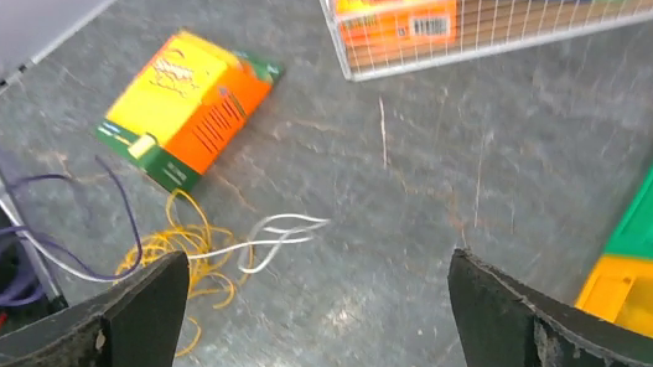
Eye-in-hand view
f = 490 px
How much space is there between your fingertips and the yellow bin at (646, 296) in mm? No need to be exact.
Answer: Around 251 mm
